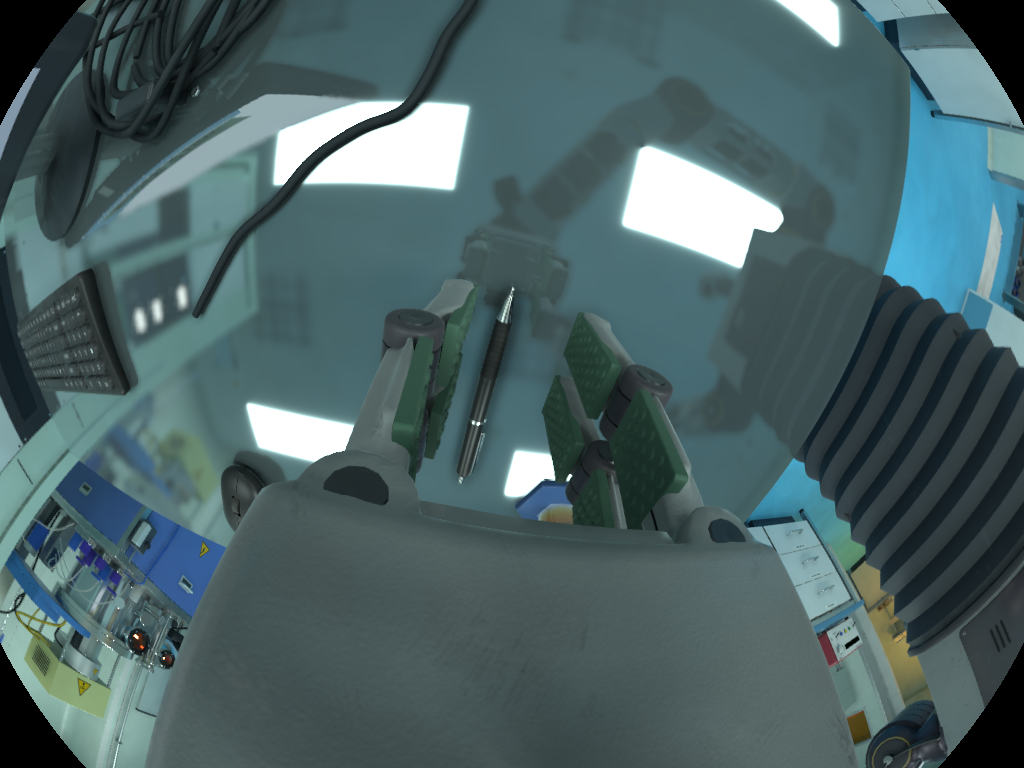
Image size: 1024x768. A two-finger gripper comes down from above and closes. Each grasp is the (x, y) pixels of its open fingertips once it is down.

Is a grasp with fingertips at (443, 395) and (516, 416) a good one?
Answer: Yes

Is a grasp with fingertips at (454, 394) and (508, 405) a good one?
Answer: Yes

